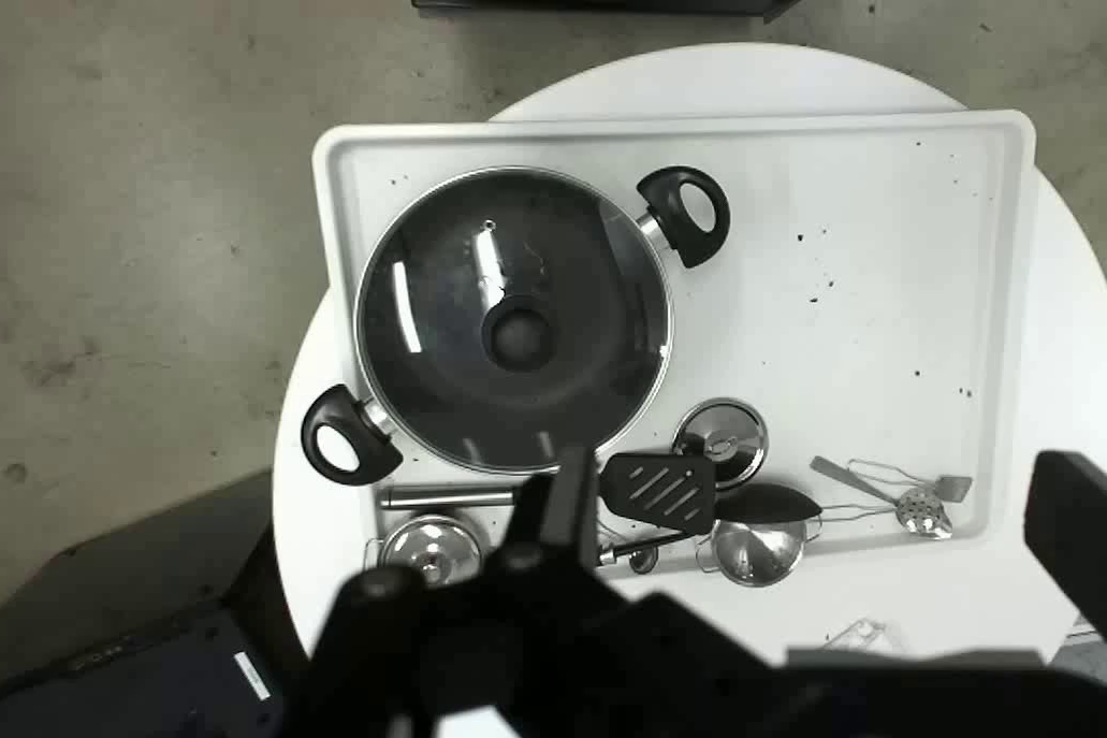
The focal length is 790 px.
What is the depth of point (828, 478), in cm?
82.4
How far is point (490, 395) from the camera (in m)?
0.693
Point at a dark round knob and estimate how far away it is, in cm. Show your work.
Pixel: (519, 331)
Endpoints: (516, 307), (523, 369)
Span in pixels = sqrt((523 - 516)^2 + (369 - 307)^2) = 62 px
Physical span ≈ 5.4 cm
Depth = focal length * physical span / span in pixels = 790 * 5.4 / 62 = 68.8 cm
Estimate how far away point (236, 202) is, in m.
1.379
